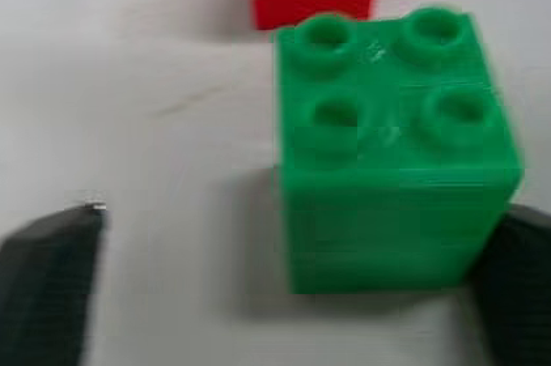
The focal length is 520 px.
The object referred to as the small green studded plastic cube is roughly 46 mm long.
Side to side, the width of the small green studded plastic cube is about 32 mm.
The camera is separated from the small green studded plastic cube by 70 mm.
